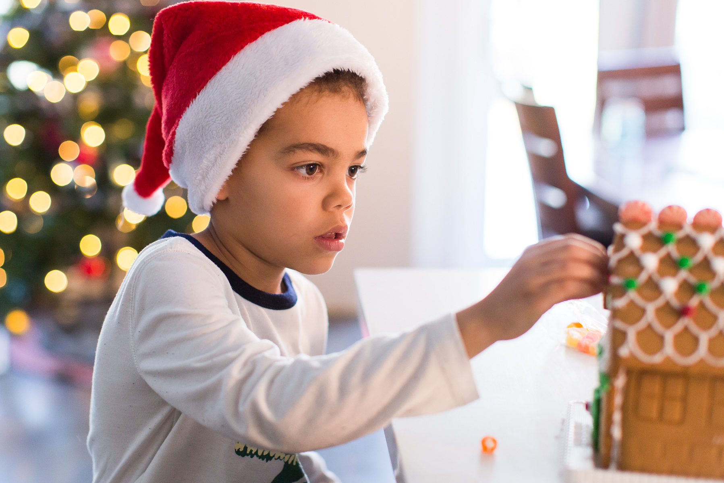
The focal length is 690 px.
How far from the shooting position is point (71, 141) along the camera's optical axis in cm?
241

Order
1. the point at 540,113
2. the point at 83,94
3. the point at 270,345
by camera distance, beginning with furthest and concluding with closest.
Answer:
the point at 83,94, the point at 540,113, the point at 270,345

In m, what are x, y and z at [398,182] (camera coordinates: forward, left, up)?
(3.10, -0.16, 0.27)

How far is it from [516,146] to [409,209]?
73 cm

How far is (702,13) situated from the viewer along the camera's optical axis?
3498 mm

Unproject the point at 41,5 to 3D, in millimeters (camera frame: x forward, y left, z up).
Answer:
(2348, 1104, 813)

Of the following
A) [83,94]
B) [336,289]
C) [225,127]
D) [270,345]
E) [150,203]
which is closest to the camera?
[270,345]

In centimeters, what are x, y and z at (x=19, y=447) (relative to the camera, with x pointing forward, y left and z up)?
(205, 104, -62)

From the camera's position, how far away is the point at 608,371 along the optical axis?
609mm

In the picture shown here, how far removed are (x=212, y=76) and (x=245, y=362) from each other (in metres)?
0.39

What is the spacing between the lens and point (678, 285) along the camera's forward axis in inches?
23.1

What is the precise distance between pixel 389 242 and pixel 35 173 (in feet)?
4.93

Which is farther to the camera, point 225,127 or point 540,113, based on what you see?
point 540,113

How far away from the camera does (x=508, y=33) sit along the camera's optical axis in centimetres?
327

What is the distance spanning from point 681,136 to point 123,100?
1.96 m

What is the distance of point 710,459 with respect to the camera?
0.61m

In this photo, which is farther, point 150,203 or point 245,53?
point 150,203

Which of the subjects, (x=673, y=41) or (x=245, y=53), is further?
(x=673, y=41)

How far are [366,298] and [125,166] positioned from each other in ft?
5.13

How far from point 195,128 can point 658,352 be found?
600 millimetres

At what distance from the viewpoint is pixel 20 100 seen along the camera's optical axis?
2364 millimetres

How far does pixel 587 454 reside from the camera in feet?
2.15

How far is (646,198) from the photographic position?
1638 millimetres
